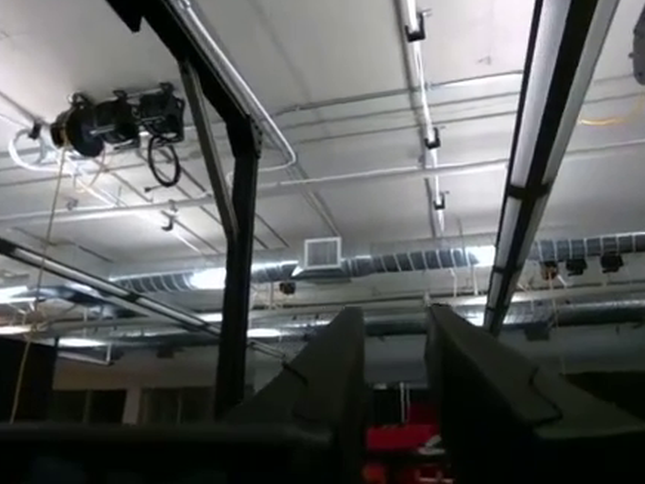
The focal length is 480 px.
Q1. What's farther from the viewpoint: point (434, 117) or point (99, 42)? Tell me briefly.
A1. Of point (434, 117) and point (99, 42), the one sitting further away is point (434, 117).

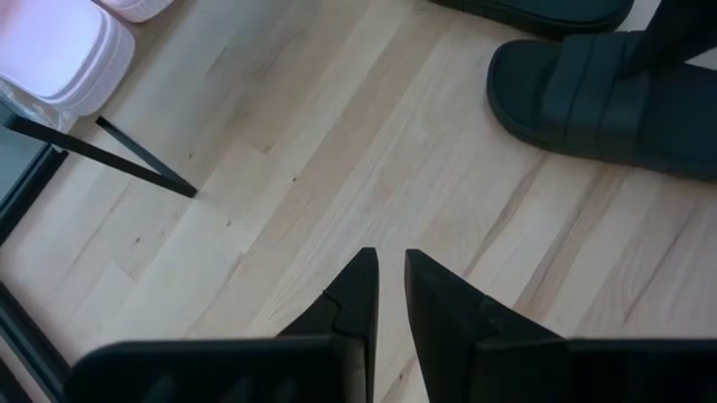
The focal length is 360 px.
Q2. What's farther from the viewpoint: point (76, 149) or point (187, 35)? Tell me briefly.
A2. Of point (76, 149) and point (187, 35), the one sitting further away is point (187, 35).

